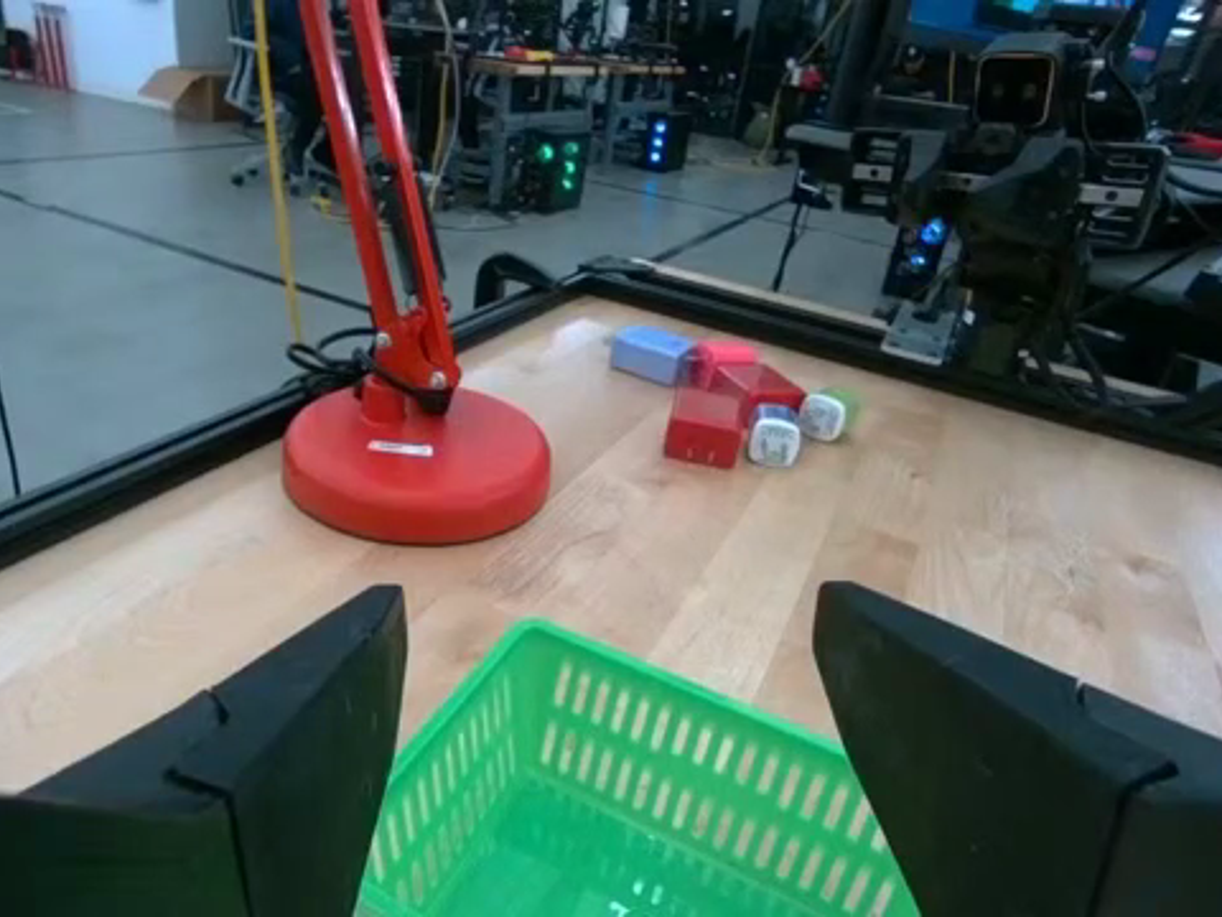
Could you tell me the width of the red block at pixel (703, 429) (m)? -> Just about 0.041 m.
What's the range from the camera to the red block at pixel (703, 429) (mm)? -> It's 504 mm away.
